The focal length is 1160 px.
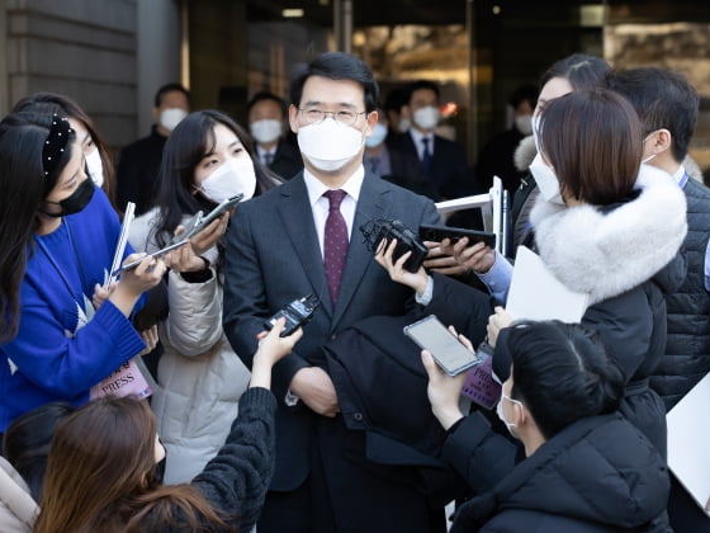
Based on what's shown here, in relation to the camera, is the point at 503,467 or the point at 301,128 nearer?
the point at 503,467

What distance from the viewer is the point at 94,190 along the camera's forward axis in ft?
11.5

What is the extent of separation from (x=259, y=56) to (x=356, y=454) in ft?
28.7

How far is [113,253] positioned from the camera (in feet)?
12.3

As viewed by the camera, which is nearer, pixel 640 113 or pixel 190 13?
pixel 640 113

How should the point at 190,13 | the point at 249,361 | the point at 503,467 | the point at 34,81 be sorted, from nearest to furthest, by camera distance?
the point at 503,467 → the point at 249,361 → the point at 34,81 → the point at 190,13

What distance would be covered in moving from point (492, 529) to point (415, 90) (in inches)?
279

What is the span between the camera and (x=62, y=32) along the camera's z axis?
8.64m

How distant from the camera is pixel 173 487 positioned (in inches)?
105

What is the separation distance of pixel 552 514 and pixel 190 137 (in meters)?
2.12

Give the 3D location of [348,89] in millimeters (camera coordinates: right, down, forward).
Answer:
(-22, -558, 3647)

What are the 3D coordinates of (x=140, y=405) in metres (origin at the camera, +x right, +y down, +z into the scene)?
(-0.50, 0.32, 2.68)

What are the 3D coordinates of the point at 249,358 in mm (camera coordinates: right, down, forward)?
(-315, 274, 3438)

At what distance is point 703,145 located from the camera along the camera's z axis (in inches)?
481

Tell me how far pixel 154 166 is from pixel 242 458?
228 inches

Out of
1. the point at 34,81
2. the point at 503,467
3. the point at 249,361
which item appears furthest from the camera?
the point at 34,81

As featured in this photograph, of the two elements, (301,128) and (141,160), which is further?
(141,160)

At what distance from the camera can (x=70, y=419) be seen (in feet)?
8.42

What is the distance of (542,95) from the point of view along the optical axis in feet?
12.8

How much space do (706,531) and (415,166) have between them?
5.36 metres

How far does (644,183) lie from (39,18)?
6125mm

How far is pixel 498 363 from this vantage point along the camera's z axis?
9.40 feet

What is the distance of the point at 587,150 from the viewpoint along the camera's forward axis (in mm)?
2949
